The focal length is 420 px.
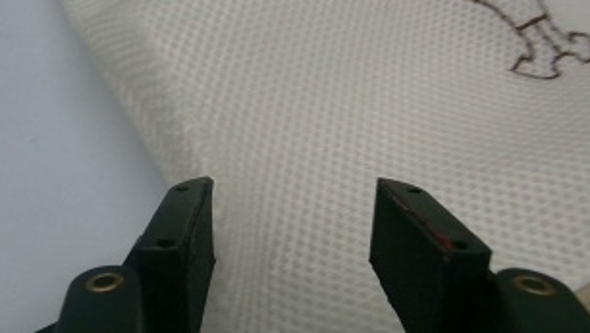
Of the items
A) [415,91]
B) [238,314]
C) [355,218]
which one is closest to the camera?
[238,314]

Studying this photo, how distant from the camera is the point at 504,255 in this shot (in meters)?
0.143

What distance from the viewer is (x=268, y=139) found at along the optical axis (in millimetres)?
165

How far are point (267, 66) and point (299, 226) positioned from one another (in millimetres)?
74

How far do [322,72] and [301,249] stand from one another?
3.30 inches

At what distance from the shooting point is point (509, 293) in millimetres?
68

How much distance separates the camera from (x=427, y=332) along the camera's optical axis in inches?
3.01

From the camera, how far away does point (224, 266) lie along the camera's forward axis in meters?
0.126

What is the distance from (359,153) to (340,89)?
0.031m

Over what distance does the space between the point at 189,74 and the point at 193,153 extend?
3.6 cm

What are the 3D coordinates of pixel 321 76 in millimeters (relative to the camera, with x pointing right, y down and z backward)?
(11, -39, -184)

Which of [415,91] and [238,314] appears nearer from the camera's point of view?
[238,314]

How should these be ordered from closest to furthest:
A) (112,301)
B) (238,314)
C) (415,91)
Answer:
1. (112,301)
2. (238,314)
3. (415,91)

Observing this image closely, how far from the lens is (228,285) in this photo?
0.120 meters

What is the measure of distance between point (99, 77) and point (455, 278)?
0.580ft

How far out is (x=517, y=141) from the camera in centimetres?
18.1

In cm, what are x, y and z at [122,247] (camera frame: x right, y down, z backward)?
(-6.1, 2.9, -14.2)

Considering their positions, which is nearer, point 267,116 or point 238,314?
point 238,314

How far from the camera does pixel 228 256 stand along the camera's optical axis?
0.129m

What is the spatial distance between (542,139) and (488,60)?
0.046 m

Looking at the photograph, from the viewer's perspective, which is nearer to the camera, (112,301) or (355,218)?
(112,301)

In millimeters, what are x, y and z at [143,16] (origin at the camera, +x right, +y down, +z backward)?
(-65, -64, -176)

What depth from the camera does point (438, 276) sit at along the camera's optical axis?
0.242 ft
